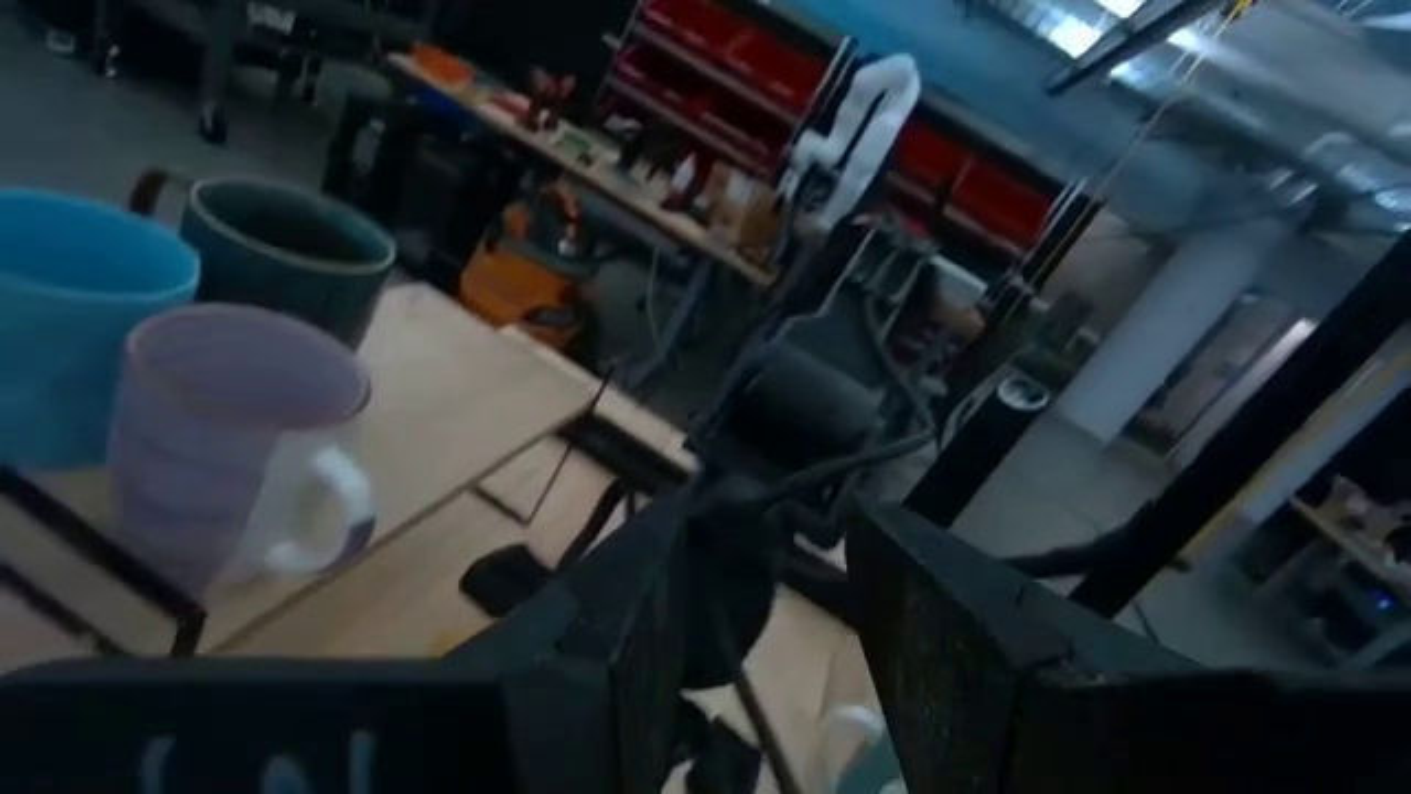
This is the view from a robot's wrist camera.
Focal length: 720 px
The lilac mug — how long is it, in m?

0.115

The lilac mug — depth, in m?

0.317

